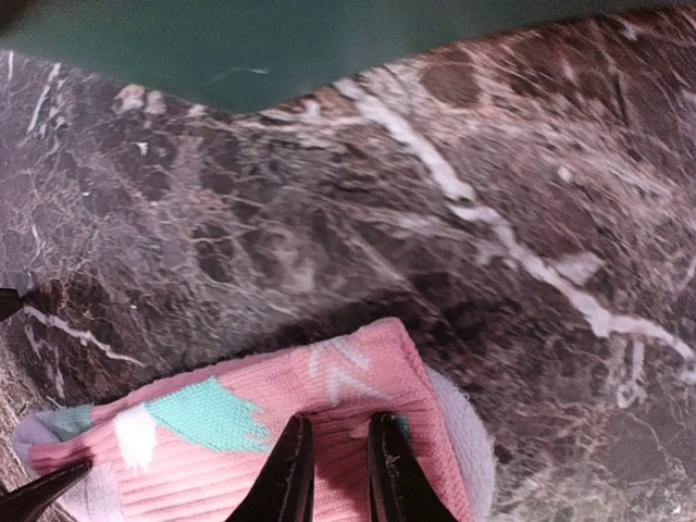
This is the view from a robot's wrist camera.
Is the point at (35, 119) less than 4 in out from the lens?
Nope

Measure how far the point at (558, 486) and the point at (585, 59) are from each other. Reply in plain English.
Somewhere around 5.0 in.

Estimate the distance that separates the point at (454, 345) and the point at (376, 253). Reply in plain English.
Roughly 1.3 in.

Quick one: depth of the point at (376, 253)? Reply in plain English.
It's 3.8 in away.

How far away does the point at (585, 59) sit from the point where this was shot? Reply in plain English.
3.0 in.

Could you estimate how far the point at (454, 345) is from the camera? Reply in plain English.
That's 3.7 in.

